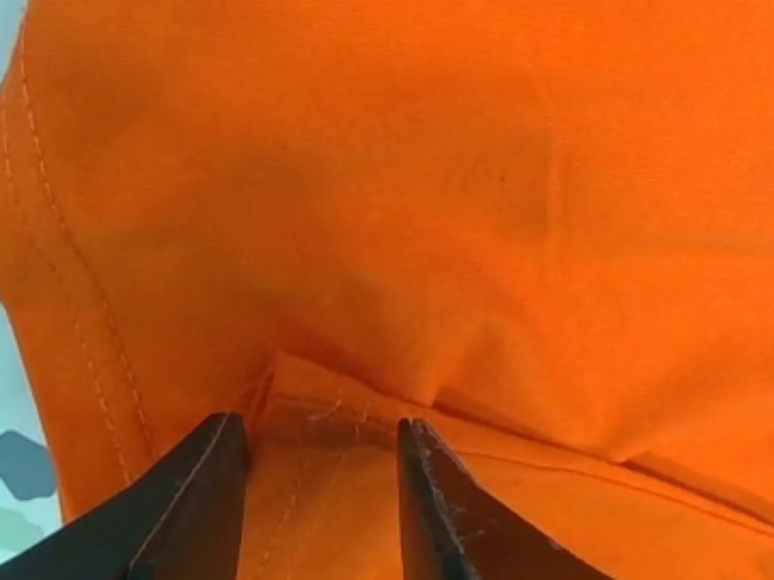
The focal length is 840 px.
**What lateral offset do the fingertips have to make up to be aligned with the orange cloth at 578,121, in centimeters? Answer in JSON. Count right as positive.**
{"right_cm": 4.8}

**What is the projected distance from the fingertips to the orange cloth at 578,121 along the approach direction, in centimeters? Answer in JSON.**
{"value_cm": 4.6}

